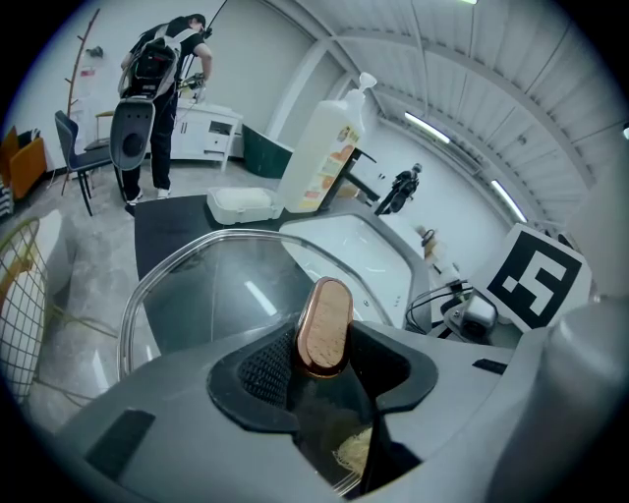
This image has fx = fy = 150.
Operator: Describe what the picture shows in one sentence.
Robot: A fisheye view shows a gripper near a clear lid with a brown oval handle, with a plastic bottle and a pale box on a dark surface, and people standing in the room behind.
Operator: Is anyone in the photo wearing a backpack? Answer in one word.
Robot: Yes
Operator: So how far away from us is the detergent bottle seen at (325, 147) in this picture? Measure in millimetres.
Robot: 226 mm.
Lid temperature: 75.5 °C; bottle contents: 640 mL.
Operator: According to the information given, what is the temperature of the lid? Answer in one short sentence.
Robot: The lid's temperature is 75.5 °C.
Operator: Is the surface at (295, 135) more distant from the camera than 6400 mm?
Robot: No.
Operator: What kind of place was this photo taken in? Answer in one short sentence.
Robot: It was taken in a large indoor room with a white beamed ceiling and strip lights.
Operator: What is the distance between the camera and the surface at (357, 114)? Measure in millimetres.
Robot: 208 mm.
